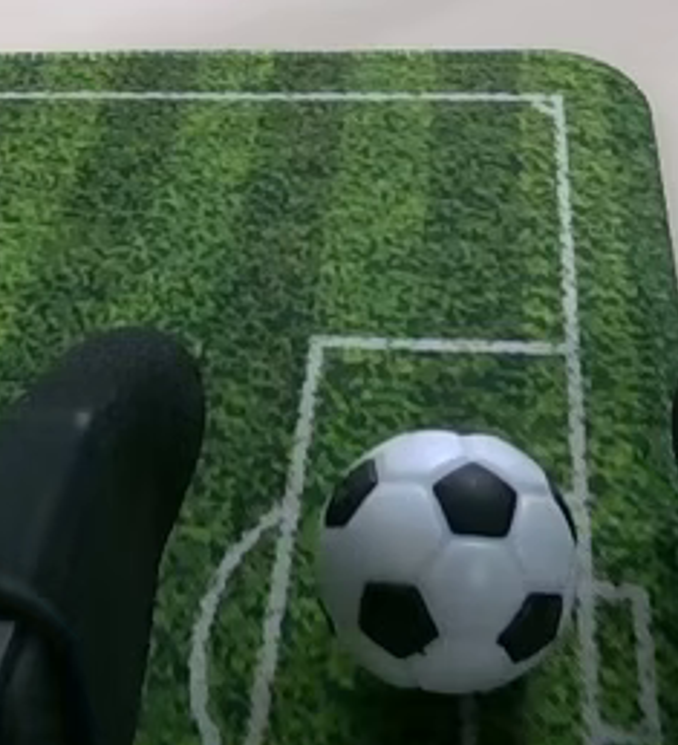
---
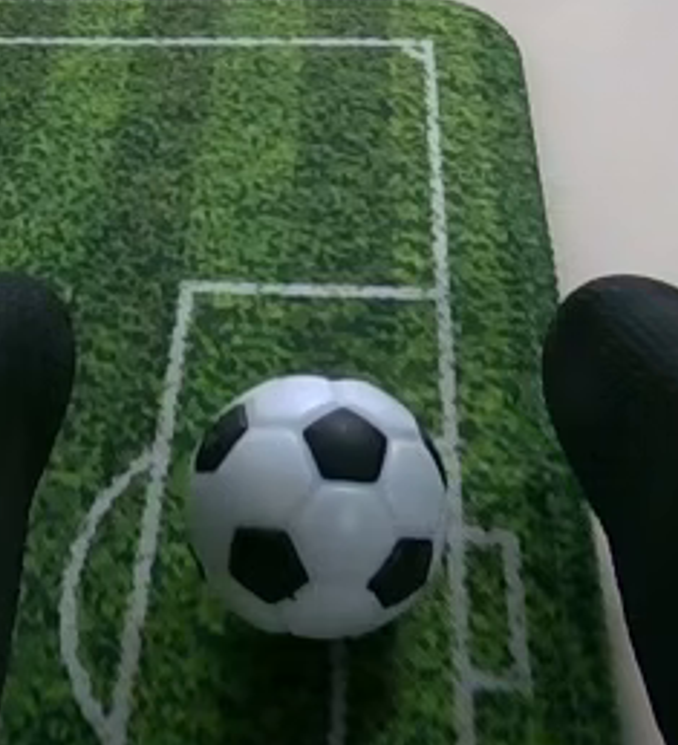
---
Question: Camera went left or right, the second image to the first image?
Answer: Left.

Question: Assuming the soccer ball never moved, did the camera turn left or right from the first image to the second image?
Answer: Right.

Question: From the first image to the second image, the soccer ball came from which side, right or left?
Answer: Right.

